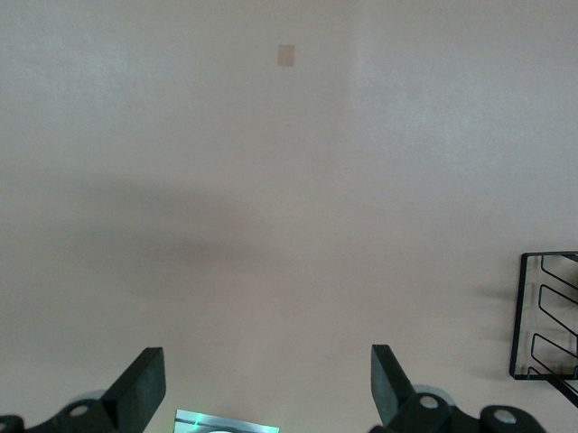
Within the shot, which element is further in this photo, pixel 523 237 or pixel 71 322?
pixel 71 322

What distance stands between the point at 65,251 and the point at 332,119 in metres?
0.494

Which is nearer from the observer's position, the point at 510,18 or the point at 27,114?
the point at 510,18

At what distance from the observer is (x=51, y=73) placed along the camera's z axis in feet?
1.734

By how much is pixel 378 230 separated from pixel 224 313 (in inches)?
11.64

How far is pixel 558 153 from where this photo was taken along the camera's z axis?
0.526m

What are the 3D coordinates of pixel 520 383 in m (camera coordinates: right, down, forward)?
(0.401, 0.287, 0.608)

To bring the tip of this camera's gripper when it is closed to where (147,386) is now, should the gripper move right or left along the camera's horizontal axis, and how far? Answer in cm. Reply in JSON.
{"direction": "left", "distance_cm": 4.5}

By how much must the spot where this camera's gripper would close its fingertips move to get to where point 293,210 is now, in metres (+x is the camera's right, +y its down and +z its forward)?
(0.012, -0.078, 0.395)

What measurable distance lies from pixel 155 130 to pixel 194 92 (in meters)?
0.085

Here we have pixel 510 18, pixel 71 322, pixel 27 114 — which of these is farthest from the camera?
pixel 71 322

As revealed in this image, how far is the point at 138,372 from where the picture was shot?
0.417 ft

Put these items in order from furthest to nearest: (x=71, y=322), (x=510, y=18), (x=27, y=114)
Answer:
(x=71, y=322) → (x=27, y=114) → (x=510, y=18)

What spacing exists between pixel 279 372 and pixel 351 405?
0.478 ft

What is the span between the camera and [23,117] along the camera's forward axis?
1.785 ft

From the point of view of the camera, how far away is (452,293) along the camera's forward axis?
1.900 feet

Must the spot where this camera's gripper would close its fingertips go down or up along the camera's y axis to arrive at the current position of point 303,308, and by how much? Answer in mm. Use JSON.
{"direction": "down", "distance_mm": 88}

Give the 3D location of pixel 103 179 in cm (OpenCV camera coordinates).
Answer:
(-30.4, -6.5, 56.0)

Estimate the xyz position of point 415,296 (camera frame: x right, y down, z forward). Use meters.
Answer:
(0.207, 0.127, 0.582)

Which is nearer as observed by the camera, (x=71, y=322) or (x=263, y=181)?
(x=263, y=181)

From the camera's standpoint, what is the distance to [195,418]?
644mm

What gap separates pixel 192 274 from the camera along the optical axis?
23.18 inches

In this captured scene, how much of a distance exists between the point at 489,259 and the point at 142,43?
0.635 meters

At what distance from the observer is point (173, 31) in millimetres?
509

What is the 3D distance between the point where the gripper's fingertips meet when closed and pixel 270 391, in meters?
0.526

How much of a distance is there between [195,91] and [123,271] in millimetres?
323

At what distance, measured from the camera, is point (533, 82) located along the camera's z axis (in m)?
0.506
